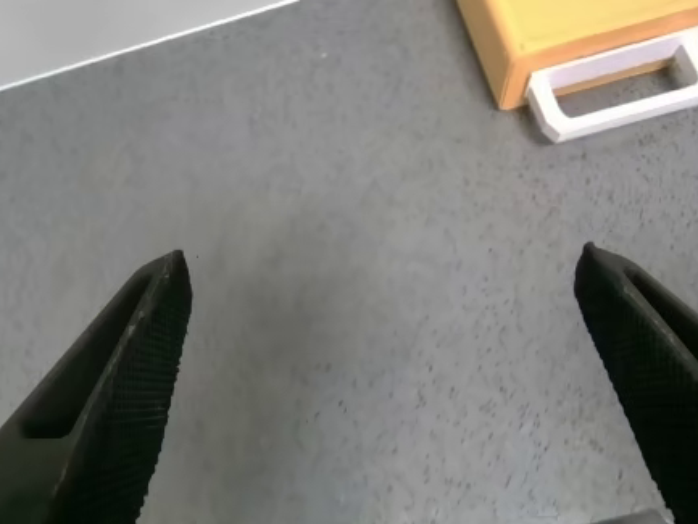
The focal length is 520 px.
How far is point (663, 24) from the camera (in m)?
0.420
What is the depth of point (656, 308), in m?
0.099
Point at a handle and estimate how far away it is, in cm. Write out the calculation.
Location: (679, 45)
Opposite edges: (613, 51), (632, 121)
Size in the image = sqrt((632 - 613)^2 + (121 - 51)^2) = 73 px
Real size ≈ 6.3 cm
Depth = focal length * real size / size in the image = 520 * 6.3 / 73 = 44.9 cm
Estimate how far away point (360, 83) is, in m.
0.520
